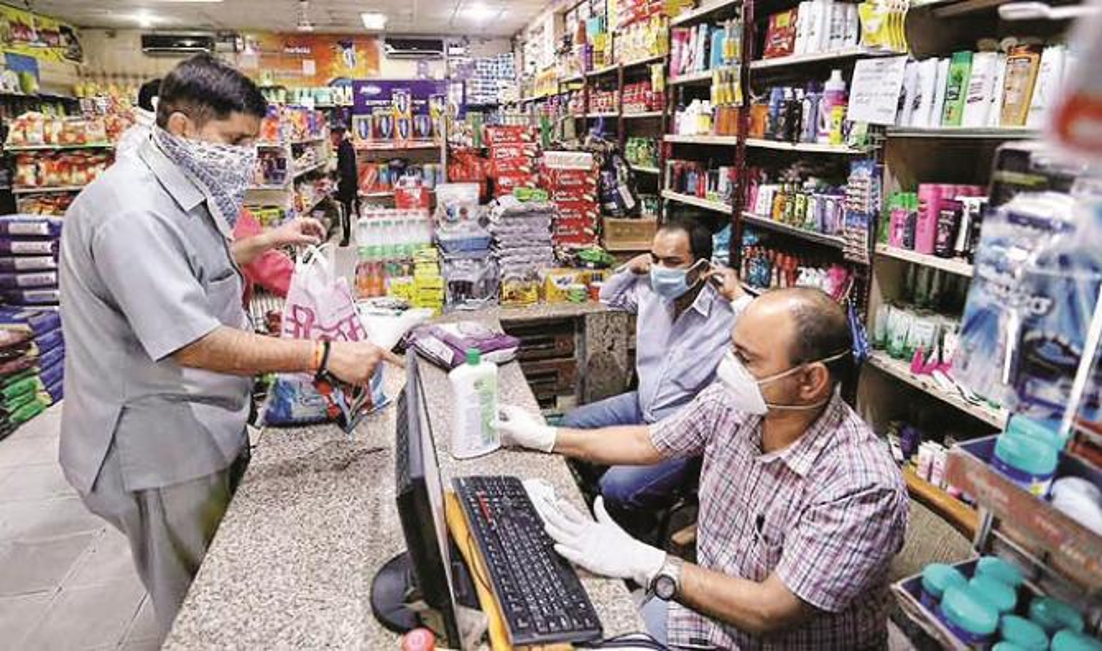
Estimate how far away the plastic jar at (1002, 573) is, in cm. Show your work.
Endpoints: (977, 562), (1024, 578)
Physical size ≈ 6.8 cm
Apparent size = √((1024 - 977)² + (578 - 562)²) = 50 px
Focal length ≈ 690 px
Depth = focal length × physical size / apparent size = 690 × 6.8 / 50 = 93.8 cm
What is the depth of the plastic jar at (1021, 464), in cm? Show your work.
Endpoints: (993, 448), (1054, 473)
Physical size ≈ 7.5 cm
Apparent size = √((1054 - 993)² + (473 - 448)²) = 66 px
Depth = focal length × physical size / apparent size = 690 × 7.5 / 66 = 78.4 cm
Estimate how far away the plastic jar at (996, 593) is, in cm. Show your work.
Endpoints: (975, 574), (1015, 609)
Physical size ≈ 7.1 cm
Apparent size = √((1015 - 975)² + (609 - 574)²) = 53 px
Depth = focal length × physical size / apparent size = 690 × 7.1 / 53 = 92.4 cm
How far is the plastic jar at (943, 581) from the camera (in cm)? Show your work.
Endpoints: (921, 599), (959, 570)
Physical size ≈ 6.7 cm
Apparent size = √((959 - 921)² + (599 - 570)²) = 48 px
Depth = focal length × physical size / apparent size = 690 × 6.7 / 48 = 96.3 cm
